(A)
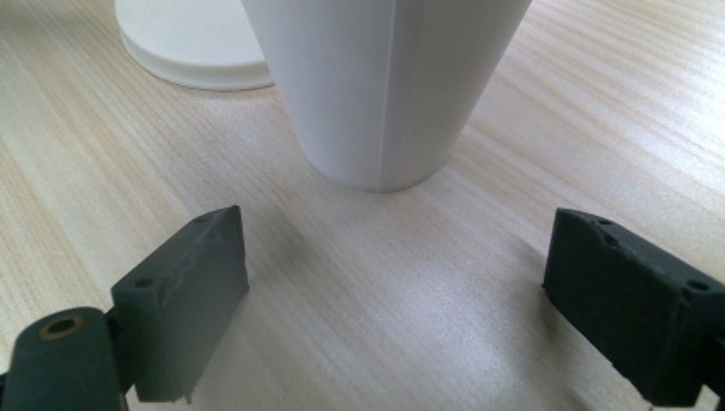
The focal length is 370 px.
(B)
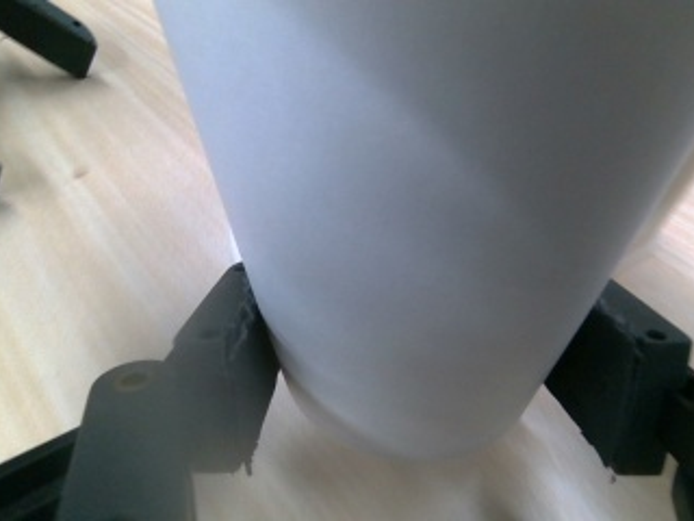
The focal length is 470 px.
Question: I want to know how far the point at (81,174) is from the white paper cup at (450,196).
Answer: around 0.186 meters

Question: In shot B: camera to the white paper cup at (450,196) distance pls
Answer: around 0.042 meters

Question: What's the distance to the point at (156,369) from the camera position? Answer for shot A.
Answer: around 0.060 meters

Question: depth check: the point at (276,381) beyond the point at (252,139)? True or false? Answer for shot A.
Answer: false

